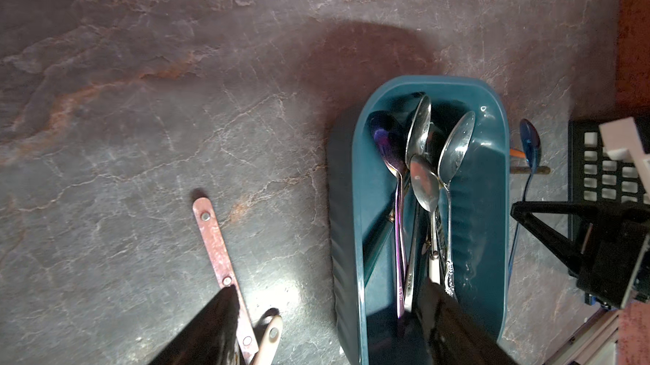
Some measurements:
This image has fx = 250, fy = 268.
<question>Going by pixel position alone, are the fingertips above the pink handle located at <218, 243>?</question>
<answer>no</answer>
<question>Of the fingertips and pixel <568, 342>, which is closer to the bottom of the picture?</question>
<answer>pixel <568, 342></answer>
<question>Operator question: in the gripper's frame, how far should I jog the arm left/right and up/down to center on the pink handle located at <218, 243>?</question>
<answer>left 7.7 centimetres, then down 3.8 centimetres</answer>
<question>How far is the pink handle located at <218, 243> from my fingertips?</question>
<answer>10.8 centimetres</answer>
